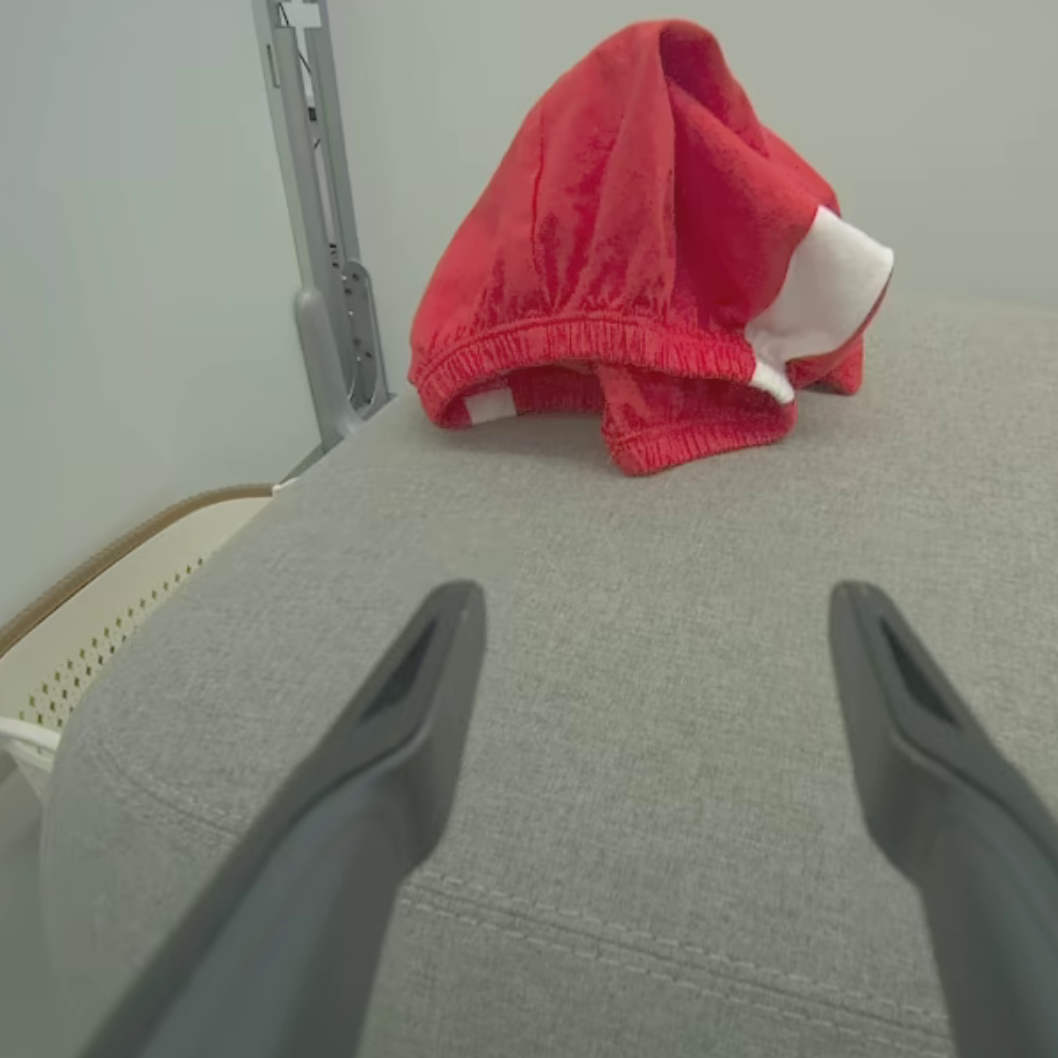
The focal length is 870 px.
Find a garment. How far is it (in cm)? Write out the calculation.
Pixel: (655, 287)
Endpoints: (507, 149), (751, 444)
Size in pixels = √((751 - 507)² + (444 - 149)²) = 383 px
Actual size ≈ 14.8 cm
Depth = focal length · actual size / size in pixels = 870 · 14.8 / 383 = 33.6 cm
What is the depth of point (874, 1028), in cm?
20.7
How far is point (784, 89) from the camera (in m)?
0.78
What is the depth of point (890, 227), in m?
0.81
